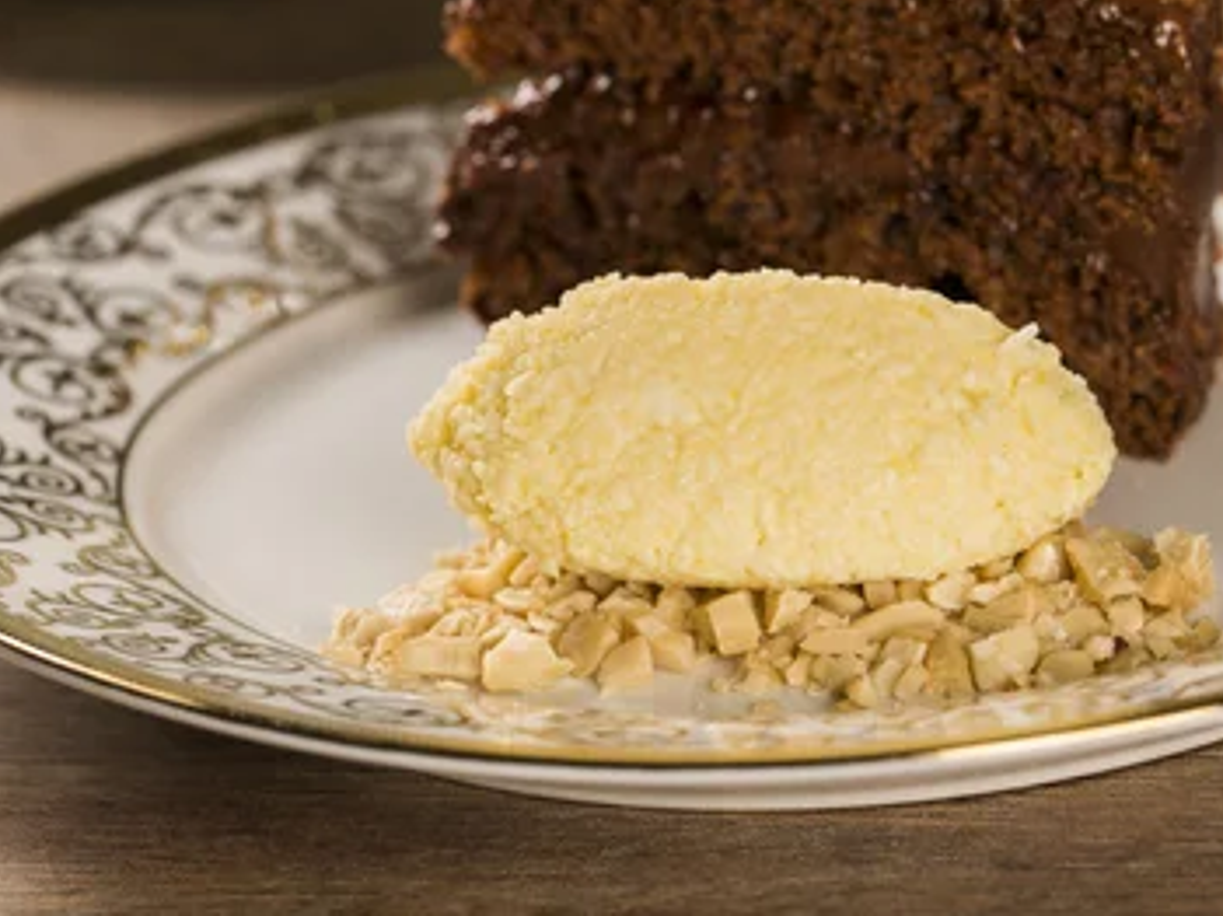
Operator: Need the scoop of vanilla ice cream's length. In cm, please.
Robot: It measures roughly 6.9 cm.
